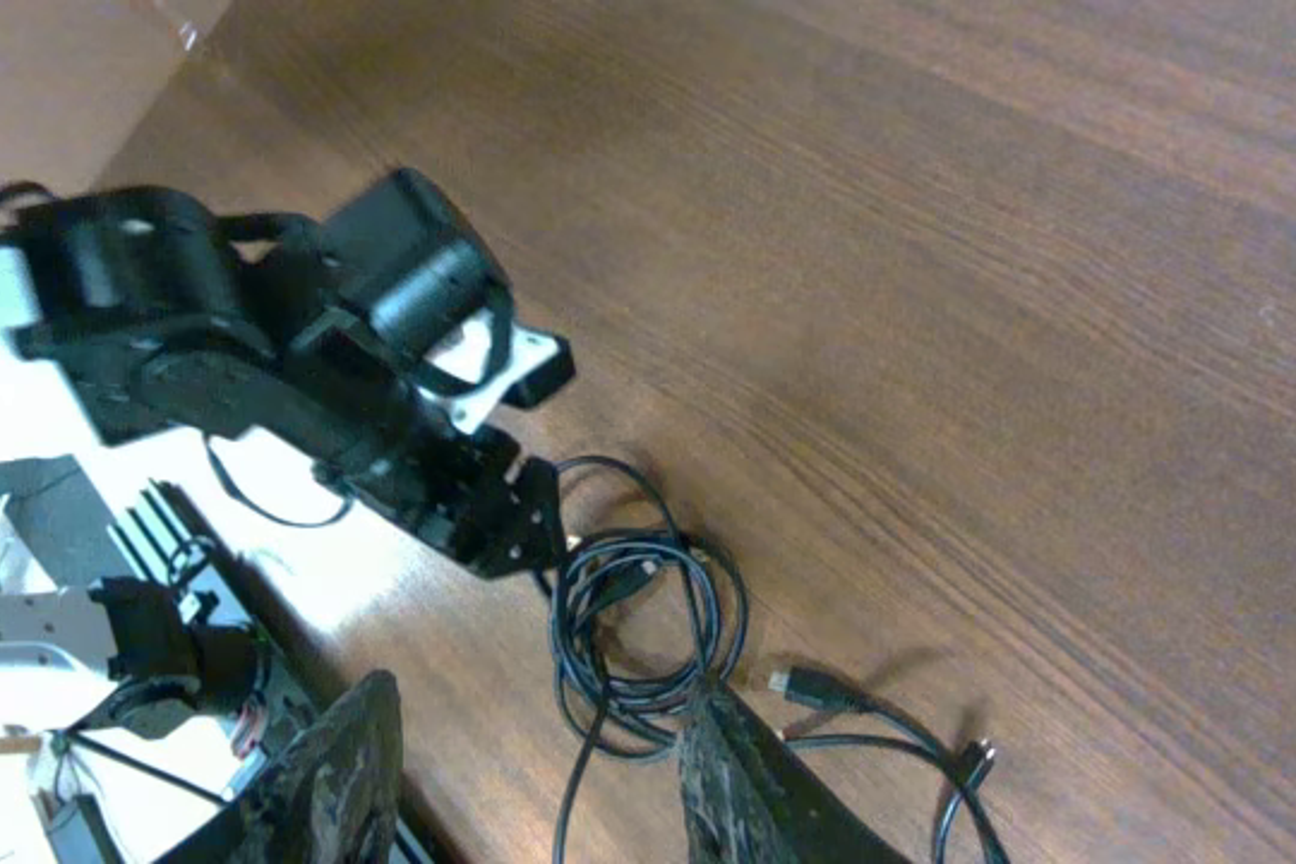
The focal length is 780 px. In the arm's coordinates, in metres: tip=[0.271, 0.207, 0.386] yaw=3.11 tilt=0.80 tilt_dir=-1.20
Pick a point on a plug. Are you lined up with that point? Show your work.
Plug: pixel (817, 687)
Spot straight below the gripper: (801, 679)
Offset right in the picture ≈ 0.008 m
Offset up in the picture ≈ -0.004 m
Picture right, in the arm's axes = (cos(yaw), sin(yaw)) = (cos(3.11), sin(3.11)) = (-1.000, 0.032)
Picture up, in the arm's axes = (-sin(yaw), cos(yaw)) = (-0.032, -1.000)
Move = offset right × picture right + offset up × picture up = 0.008 × (-1.000, 0.032) + (-0.004) × (-0.032, -1.000) = (-0.008, 0.004) m
Target = tip + move = (0.271, 0.207) + (-0.008, 0.004) = (0.263, 0.211) m
Distance to move = √((-0.008)² + 0.004²) = 0.009 m
Lined up (within 0.02 m)? 0.009 < 0.02, so yes
